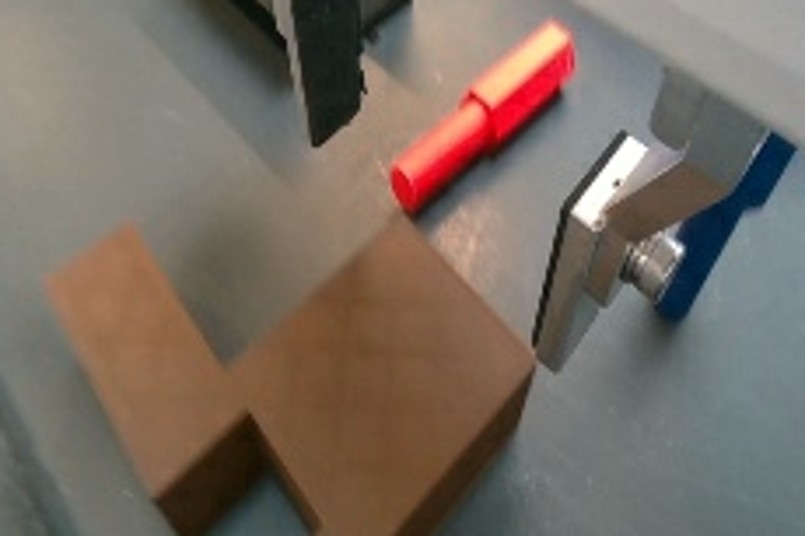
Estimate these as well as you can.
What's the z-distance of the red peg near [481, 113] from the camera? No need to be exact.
approximately 23 cm
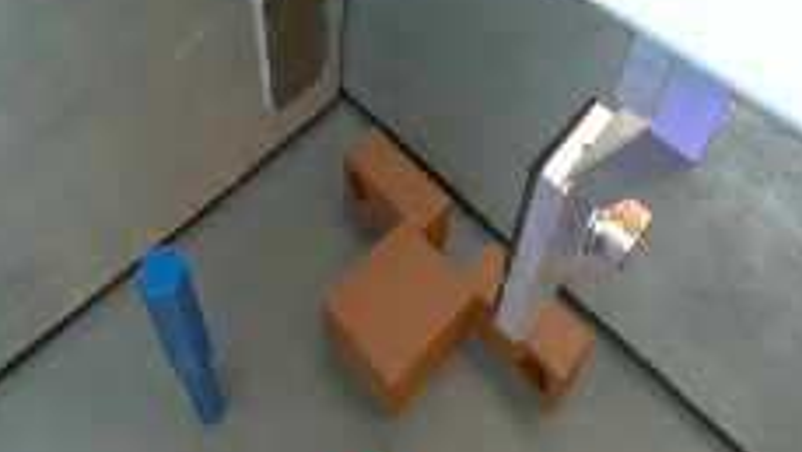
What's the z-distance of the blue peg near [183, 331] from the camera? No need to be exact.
approximately 25 cm
